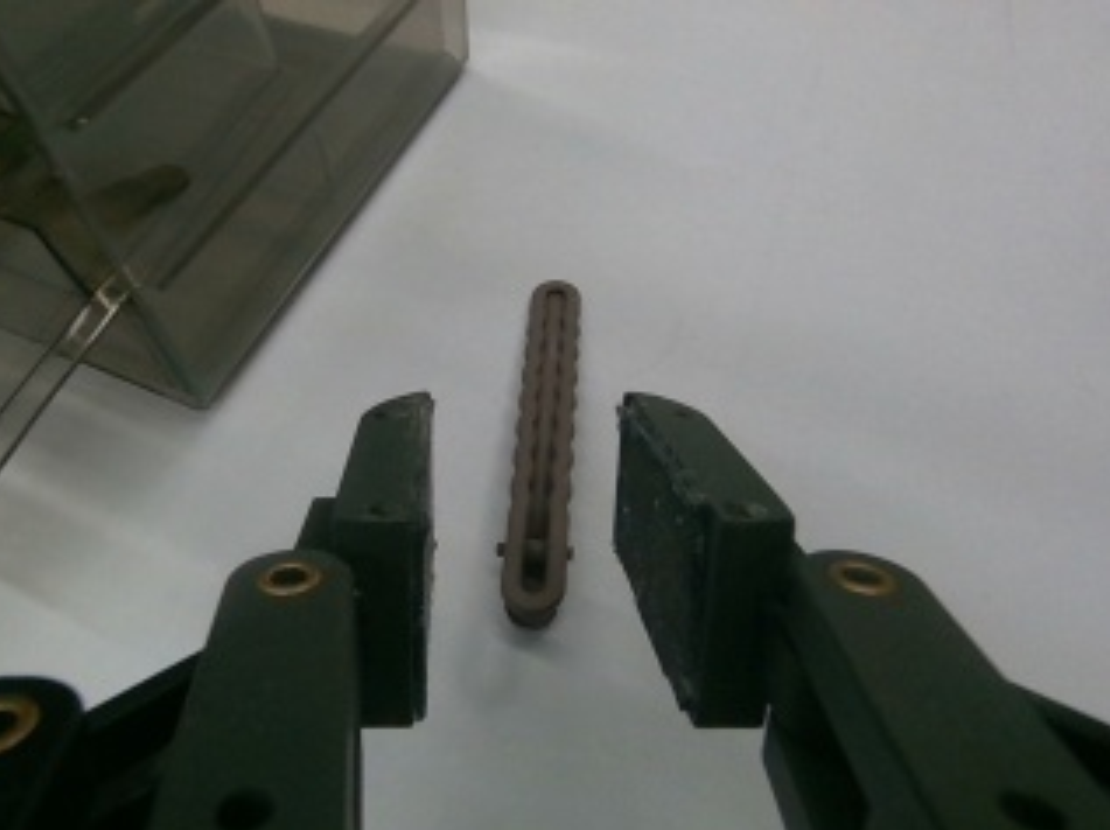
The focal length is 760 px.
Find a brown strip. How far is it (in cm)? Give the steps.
Position in the image: (540, 453)
Edge pixels: (517, 453), (573, 456)
Size in pixels = sqrt((573 - 517)^2 + (456 - 453)^2) = 56 px
Physical size ≈ 1.0 cm
Depth = focal length * physical size / size in pixels = 760 * 1.0 / 56 = 13.6 cm
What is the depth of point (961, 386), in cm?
15.5
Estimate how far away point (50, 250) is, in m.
0.12
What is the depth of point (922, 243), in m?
0.18
